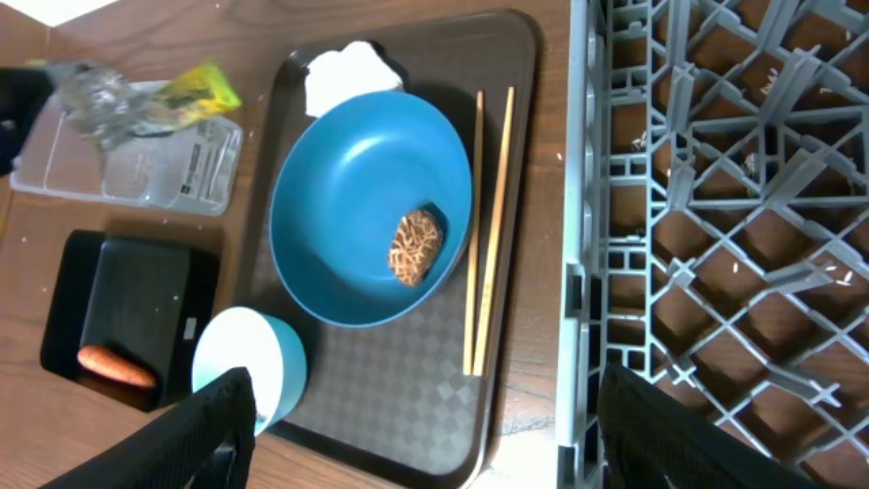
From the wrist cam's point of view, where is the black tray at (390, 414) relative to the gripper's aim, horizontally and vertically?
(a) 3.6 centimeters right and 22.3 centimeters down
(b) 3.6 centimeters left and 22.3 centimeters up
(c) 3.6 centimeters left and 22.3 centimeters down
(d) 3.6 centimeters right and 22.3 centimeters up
c
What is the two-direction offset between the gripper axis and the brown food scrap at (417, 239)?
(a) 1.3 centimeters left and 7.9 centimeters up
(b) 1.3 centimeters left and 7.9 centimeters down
b
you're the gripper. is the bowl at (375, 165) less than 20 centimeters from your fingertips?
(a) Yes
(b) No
b
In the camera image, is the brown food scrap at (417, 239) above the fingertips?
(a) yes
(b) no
a
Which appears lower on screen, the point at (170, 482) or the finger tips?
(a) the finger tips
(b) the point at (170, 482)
b
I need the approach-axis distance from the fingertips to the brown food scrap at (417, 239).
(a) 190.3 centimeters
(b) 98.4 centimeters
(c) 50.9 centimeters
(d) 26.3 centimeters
d
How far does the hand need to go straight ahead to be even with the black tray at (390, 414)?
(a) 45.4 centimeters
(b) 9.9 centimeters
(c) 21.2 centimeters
c
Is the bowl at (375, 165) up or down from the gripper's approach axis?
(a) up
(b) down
b
